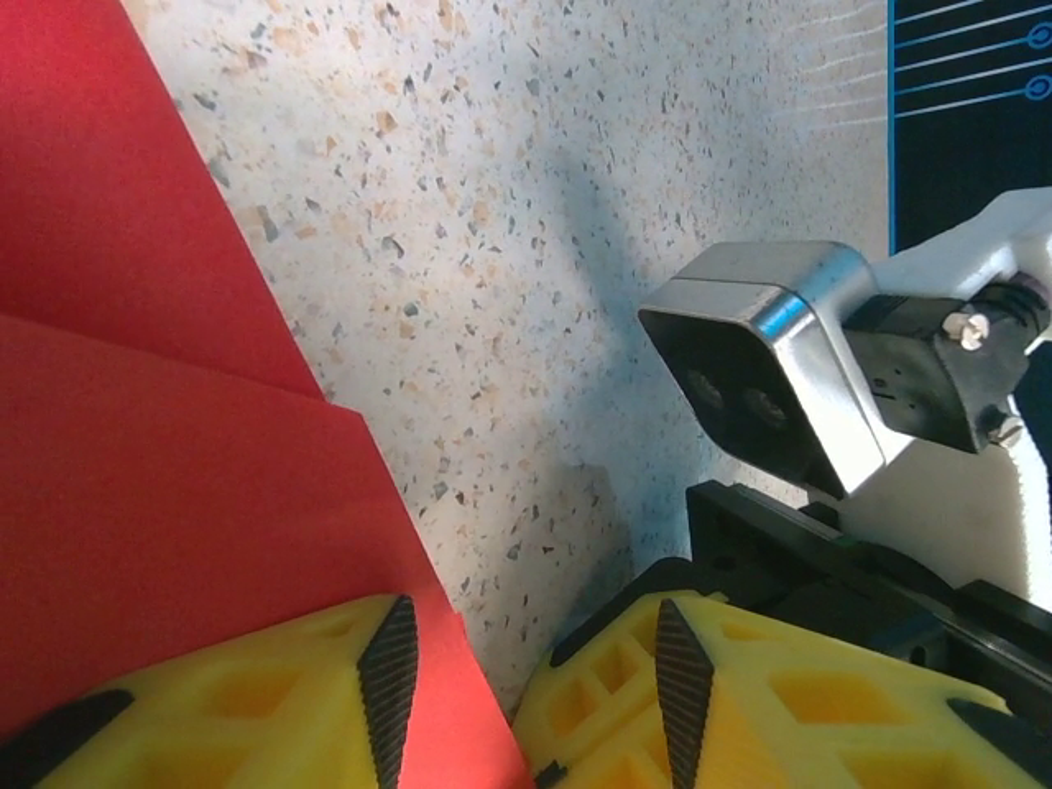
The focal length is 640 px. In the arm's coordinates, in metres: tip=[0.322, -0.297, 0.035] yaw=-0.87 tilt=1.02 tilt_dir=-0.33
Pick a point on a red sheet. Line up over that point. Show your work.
Red sheet: pixel (150, 428)
Spot straight below the gripper: (437, 601)
Offset right in the image ≈ -0.043 m
Offset up in the image ≈ 0.031 m
Image right, in the arm's axes = (cos(yaw), sin(yaw)) = (cos(-0.87), sin(-0.87)) = (0.645, -0.764)
Image up, in the arm's axes = (-sin(yaw), cos(yaw)) = (0.764, 0.645)
Move = offset right * image right + offset up * image up = -0.043 * (0.645, -0.764) + 0.031 * (0.764, 0.645) = (-0.004, 0.053) m
Target = tip + move = (0.322, -0.297) + (-0.004, 0.053) = (0.318, -0.244) m
Distance to move = sqrt((-0.004)^2 + 0.053^2) = 0.053 m
Lined up to begin with (within 0.02 m)? 0.053 >= 0.02, so no
